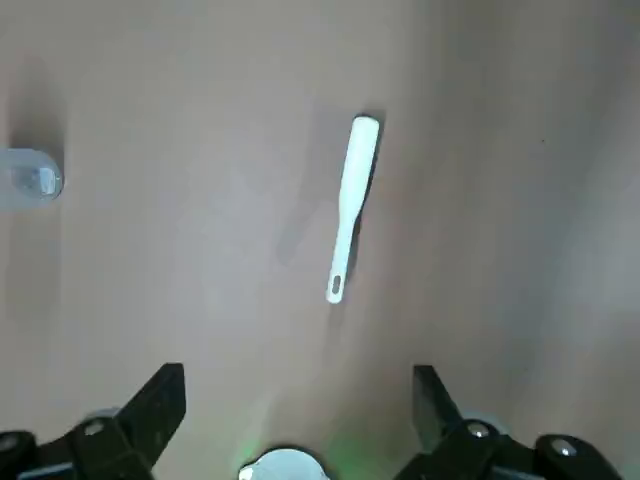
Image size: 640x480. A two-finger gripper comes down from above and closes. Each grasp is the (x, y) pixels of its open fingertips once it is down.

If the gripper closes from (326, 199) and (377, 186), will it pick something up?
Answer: Yes

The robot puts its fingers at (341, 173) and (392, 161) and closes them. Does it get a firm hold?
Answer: No

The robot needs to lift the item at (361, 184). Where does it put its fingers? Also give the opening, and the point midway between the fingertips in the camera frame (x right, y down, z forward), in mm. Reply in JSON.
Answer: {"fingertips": [[331, 204], [365, 210]], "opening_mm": 54, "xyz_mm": [42, -60, 611]}

